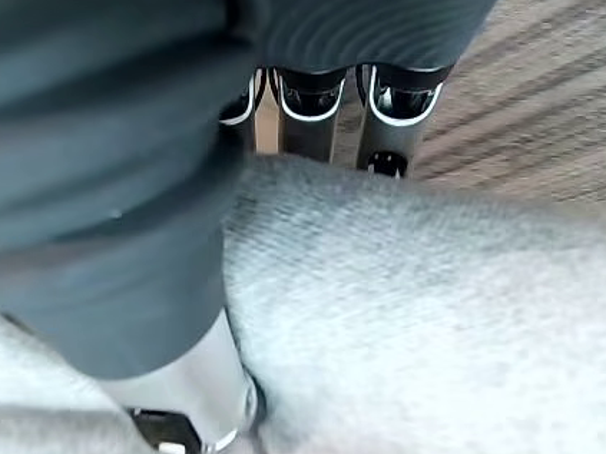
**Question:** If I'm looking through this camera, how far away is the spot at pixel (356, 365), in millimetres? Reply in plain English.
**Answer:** From the viewpoint of this photo, the spot at pixel (356, 365) is 75 mm away.

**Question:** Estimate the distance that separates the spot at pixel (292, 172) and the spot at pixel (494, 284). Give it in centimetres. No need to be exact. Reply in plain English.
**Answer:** Measured point to point, the spot at pixel (292, 172) and the spot at pixel (494, 284) are 4 cm apart.

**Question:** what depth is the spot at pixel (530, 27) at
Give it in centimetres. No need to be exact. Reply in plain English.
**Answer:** The camera sees the spot at pixel (530, 27) at a depth of 34 cm.

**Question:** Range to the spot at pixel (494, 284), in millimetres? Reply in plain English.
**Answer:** Relative to the camera, the spot at pixel (494, 284) sits at a depth of 73 mm.

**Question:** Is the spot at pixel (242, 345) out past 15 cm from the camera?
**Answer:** No

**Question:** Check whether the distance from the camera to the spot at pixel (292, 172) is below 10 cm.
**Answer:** Yes

